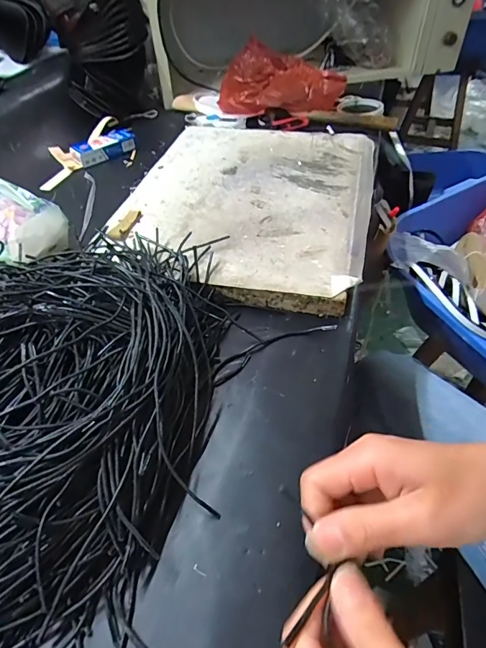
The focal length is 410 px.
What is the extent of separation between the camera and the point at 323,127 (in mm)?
707

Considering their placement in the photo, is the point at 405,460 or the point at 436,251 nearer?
the point at 405,460

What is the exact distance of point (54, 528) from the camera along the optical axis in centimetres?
25.1

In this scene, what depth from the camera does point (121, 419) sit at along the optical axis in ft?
0.938

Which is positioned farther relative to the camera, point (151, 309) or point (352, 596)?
point (151, 309)

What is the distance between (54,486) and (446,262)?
0.581 metres

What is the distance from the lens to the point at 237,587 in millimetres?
253

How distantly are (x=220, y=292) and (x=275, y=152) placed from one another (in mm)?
316

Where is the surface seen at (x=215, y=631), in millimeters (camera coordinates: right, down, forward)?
(-16, 179, 238)

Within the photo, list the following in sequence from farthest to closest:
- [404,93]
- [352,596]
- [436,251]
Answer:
[404,93] → [436,251] → [352,596]

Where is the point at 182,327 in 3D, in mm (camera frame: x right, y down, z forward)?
(-50, 3, 338)

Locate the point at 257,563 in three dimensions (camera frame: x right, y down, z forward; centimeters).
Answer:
(0.9, 15.3, 26.1)

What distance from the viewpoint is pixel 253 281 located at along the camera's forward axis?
41.7cm

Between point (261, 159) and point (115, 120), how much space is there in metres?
0.341

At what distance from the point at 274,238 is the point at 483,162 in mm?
1914

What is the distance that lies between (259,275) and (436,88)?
2496 millimetres

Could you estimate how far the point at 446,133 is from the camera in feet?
6.593

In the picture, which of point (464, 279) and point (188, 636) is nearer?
point (188, 636)

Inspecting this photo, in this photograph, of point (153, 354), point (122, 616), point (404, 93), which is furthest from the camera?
point (404, 93)

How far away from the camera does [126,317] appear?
0.350 meters

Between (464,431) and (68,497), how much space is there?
0.394m

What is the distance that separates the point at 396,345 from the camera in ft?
4.273

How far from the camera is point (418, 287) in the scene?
0.577 meters
